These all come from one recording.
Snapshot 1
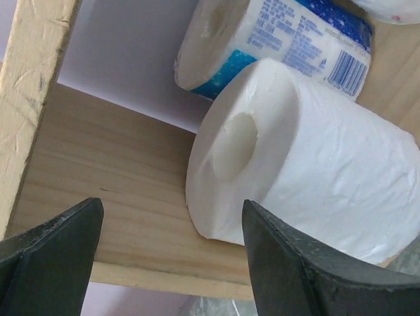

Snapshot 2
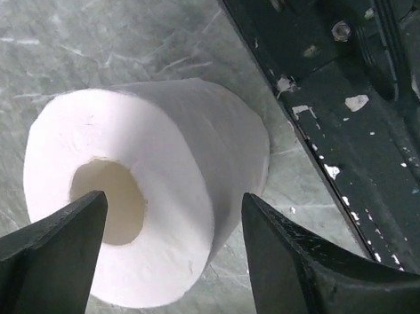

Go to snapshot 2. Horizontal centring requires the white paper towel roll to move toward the right.
